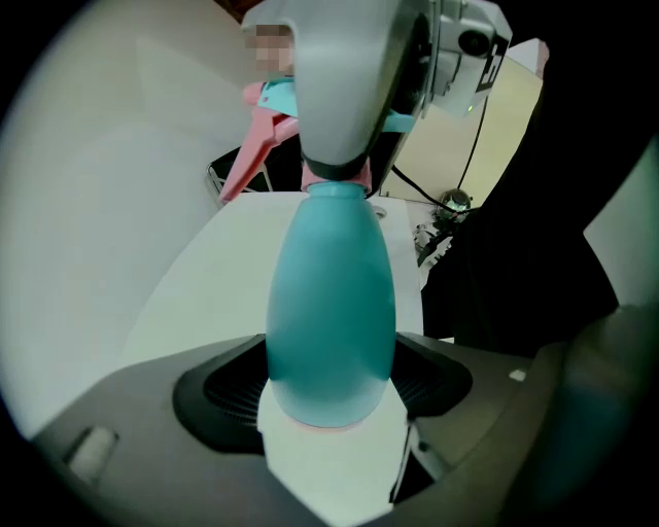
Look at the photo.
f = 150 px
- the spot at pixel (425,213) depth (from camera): 159.2 cm
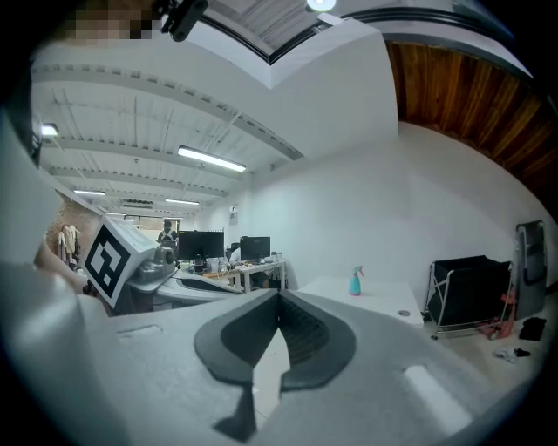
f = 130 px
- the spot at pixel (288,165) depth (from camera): 251.0 cm
